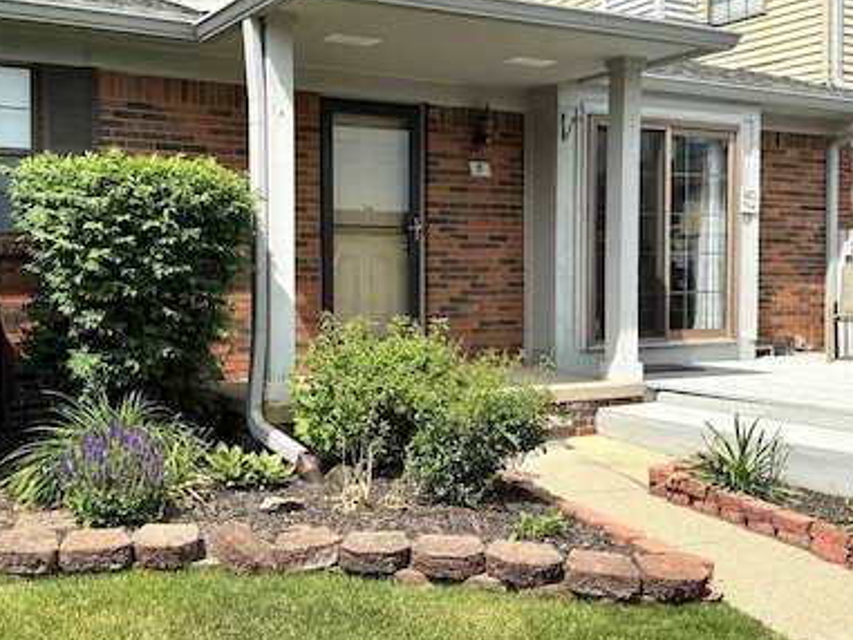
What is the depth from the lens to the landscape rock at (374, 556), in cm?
395.7
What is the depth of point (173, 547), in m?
3.986
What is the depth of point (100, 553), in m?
3.930
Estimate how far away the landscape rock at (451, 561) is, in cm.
391.4
